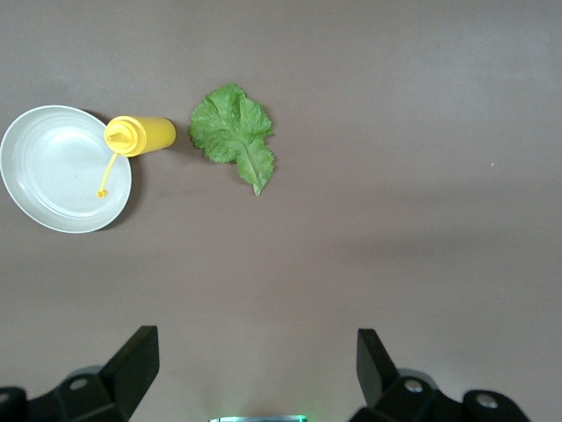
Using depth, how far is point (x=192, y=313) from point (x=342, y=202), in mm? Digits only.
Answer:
332
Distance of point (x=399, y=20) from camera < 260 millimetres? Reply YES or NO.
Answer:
NO.
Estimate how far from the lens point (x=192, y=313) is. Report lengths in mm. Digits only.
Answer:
613
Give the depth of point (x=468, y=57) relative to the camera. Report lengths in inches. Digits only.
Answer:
20.0
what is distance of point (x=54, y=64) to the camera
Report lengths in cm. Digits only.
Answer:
50.2
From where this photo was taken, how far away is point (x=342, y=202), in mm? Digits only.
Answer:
563
